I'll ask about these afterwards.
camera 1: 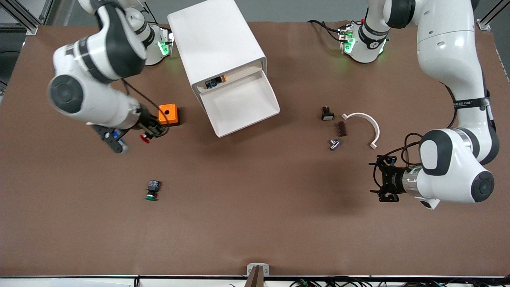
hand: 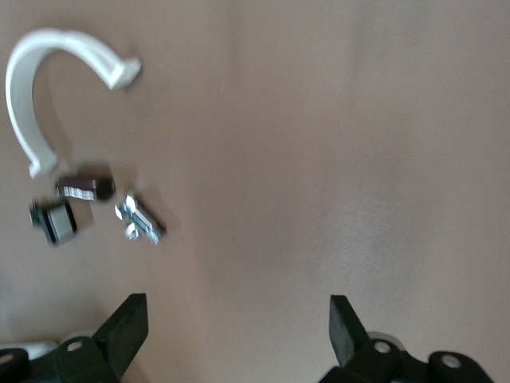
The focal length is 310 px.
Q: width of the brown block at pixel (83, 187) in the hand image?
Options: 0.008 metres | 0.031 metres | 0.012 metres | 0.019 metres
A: 0.031 metres
